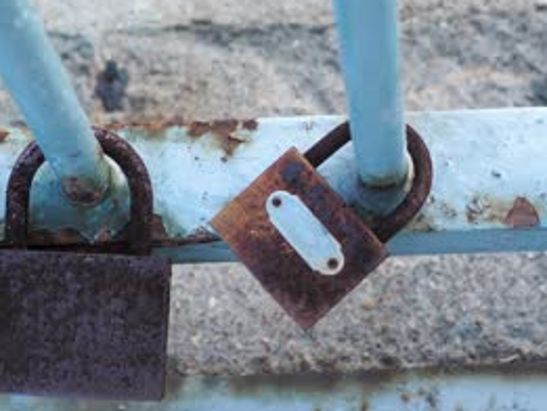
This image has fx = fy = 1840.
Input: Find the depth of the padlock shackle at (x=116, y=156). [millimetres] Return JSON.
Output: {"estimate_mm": 574}
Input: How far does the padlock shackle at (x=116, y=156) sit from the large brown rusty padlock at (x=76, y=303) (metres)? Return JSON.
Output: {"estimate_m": 0.047}
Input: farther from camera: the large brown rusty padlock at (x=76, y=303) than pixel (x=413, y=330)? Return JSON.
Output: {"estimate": false}
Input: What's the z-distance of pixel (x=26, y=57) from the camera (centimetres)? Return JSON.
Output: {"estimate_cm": 50.9}
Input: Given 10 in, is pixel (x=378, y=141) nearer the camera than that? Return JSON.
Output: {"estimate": false}
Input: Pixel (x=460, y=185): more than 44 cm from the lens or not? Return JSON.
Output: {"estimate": true}
